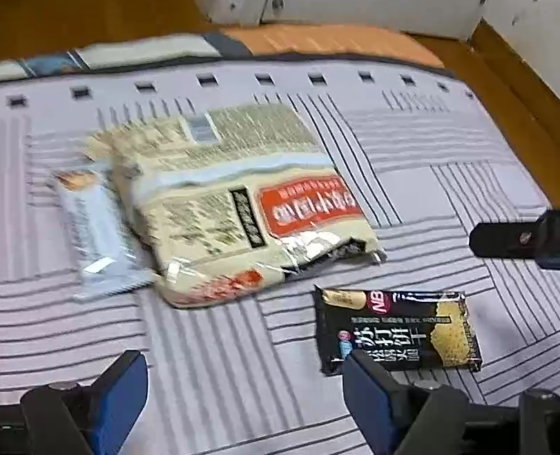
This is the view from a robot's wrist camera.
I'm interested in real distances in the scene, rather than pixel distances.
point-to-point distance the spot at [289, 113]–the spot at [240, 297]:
15.1 cm
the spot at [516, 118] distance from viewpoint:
152.8 cm
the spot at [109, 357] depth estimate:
27.5 cm
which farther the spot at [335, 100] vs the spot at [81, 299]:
the spot at [335, 100]
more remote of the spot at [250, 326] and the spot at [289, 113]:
the spot at [289, 113]
